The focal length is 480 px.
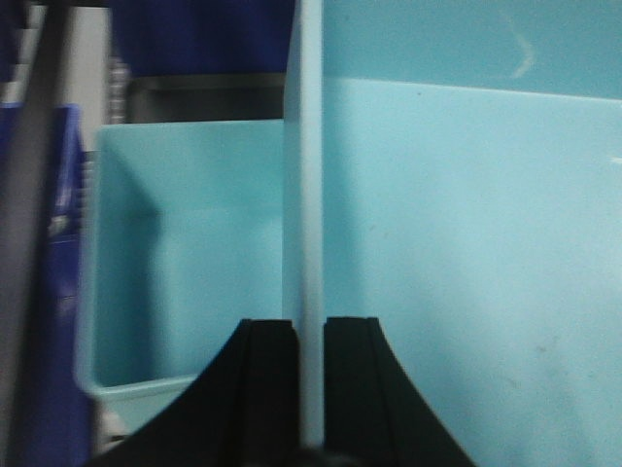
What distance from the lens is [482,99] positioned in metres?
0.24

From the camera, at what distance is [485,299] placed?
0.21 metres

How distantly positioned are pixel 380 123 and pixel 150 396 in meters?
0.20

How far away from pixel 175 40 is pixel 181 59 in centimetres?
3.0

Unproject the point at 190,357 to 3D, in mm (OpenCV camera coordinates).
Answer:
(-91, 123, 406)

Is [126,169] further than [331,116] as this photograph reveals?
Yes

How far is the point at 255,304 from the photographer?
0.44 m

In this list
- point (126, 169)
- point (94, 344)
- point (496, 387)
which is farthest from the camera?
point (126, 169)

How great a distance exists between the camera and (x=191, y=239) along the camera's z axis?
468mm

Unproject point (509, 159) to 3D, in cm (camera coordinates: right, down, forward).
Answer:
(9.9, -2.5, 22.8)

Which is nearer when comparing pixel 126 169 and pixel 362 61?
pixel 362 61

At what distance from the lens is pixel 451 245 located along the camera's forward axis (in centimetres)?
21.5

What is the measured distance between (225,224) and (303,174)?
34.6 centimetres

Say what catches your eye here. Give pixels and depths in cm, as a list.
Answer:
- large pale cyan-blue plastic bin [466, 272]: 21.3 cm

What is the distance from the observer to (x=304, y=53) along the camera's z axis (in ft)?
0.51

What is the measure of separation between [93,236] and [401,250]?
0.22 m

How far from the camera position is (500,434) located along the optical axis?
0.20m

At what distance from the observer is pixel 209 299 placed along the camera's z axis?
43.7cm
